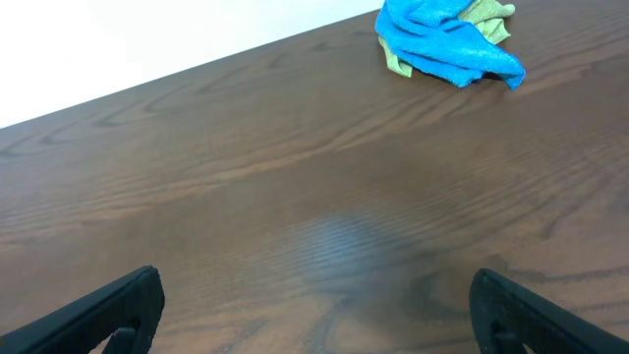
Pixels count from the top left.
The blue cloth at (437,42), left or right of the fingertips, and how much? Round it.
17cm right

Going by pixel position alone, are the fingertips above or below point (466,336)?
above

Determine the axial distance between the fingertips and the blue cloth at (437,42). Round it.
39cm

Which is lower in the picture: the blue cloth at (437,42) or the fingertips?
the fingertips

